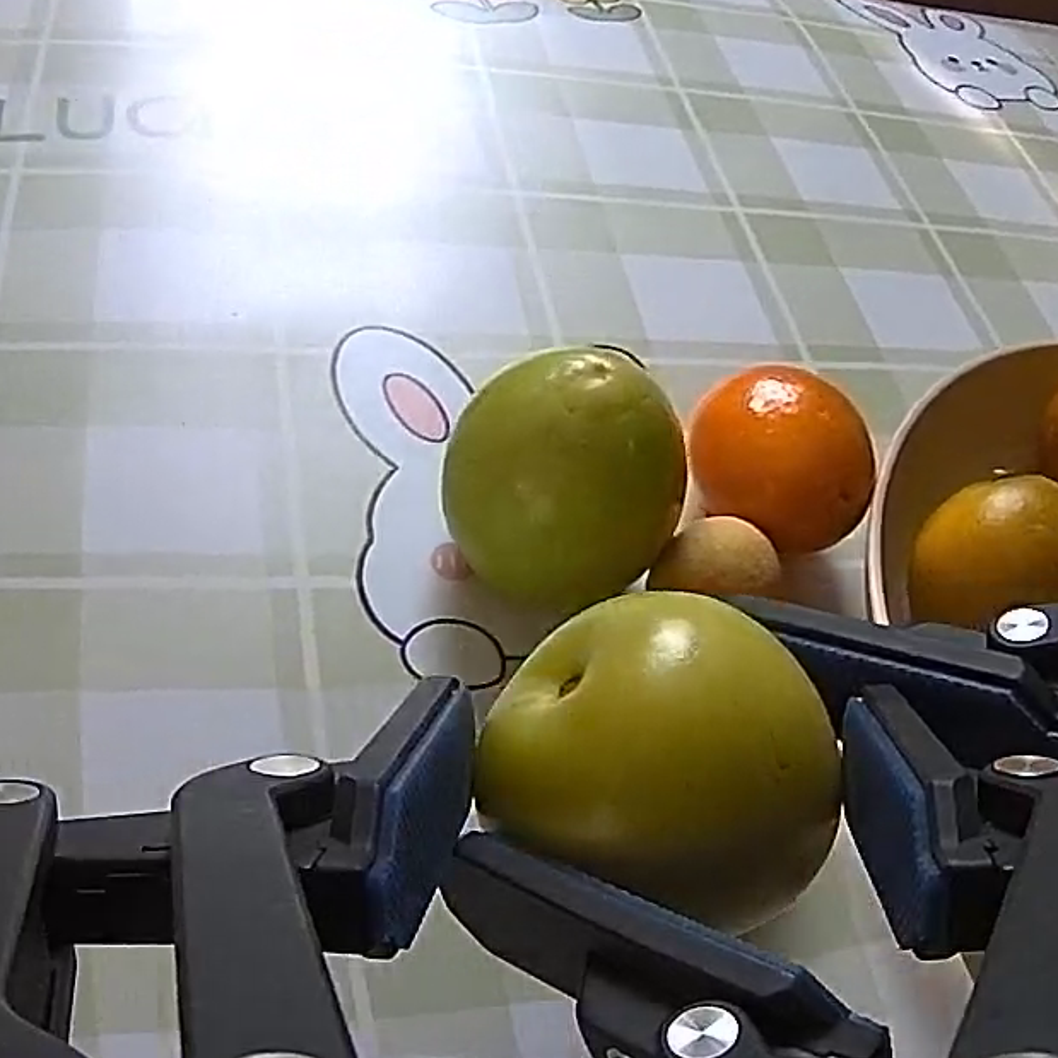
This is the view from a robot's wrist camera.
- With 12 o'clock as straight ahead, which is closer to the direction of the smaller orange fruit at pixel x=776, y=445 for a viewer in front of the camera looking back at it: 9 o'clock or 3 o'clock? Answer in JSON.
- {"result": "9 o'clock"}
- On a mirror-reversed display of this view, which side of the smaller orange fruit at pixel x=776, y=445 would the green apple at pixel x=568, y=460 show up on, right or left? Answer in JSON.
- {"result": "right"}
